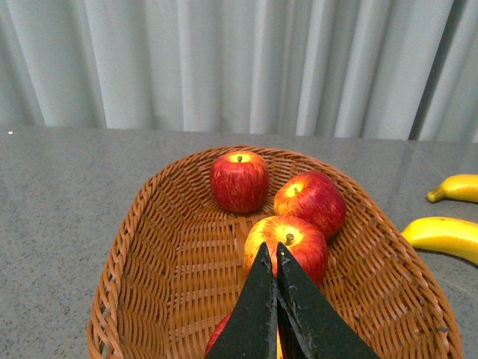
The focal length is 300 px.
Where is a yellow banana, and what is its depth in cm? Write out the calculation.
Location: (452, 235)
Opposite edges: (439, 250), (448, 217)
Size in the image = √((448 - 439)² + (250 - 217)²) = 34 px
True size ≈ 3.9 cm
Depth = focal length · true size / size in the image = 300 · 3.9 / 34 = 34.4 cm
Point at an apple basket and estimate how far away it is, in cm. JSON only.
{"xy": [172, 278], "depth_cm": 27.8}
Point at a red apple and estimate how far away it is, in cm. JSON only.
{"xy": [306, 243], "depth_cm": 23.3}
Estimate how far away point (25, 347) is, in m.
0.232
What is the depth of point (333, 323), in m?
0.064
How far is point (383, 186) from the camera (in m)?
0.465
